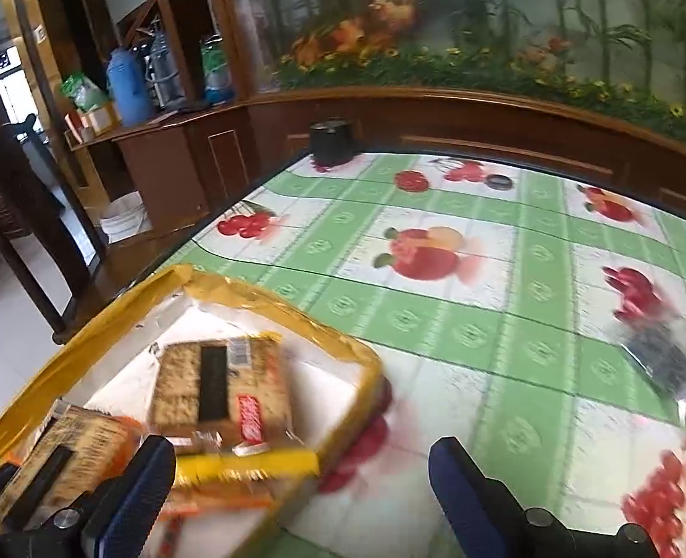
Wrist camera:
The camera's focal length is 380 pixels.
The surface at (363, 124): more than 2900 millimetres from the lens or not? Reply YES or NO.
Answer: NO
The surface at (539, 52): more than 350 millimetres from the lens or not? Reply YES or NO.
Answer: YES
The surface at (99, 108): more than 800 millimetres from the lens or not? Reply YES or NO.
Answer: YES
The surface at (266, 324): more than 110 millimetres from the lens or not? Reply YES or NO.
Answer: YES
